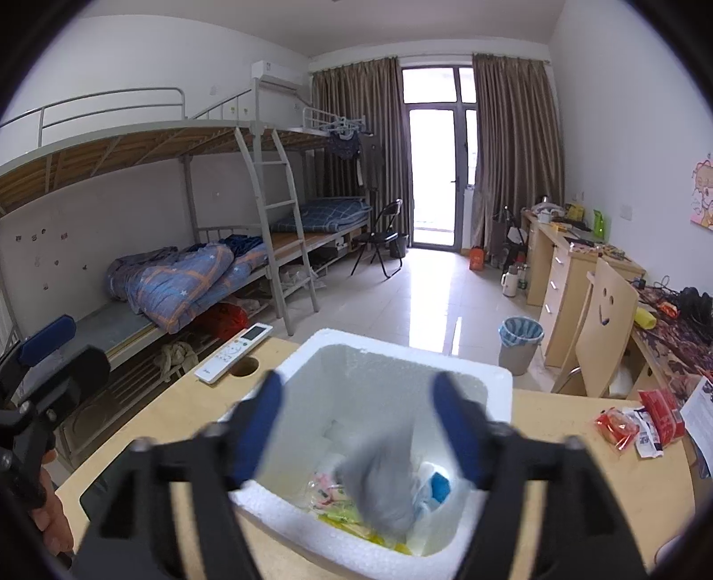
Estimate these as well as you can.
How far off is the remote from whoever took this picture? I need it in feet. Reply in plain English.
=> 1.5 feet.
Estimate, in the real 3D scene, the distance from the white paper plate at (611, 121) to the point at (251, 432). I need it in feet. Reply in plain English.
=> I can't answer that: there isn't a white paper plate in the photo.
